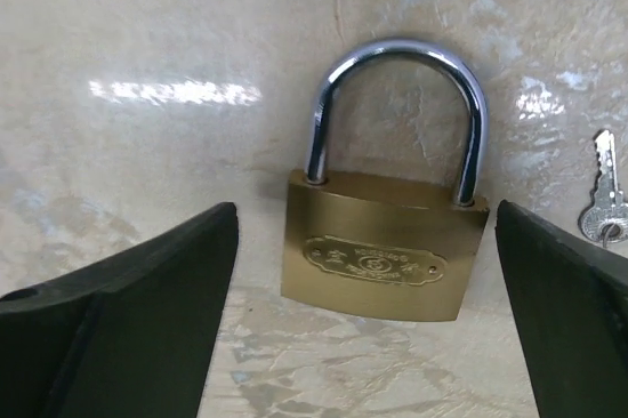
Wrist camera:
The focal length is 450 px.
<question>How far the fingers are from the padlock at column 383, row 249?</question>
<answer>13 mm</answer>
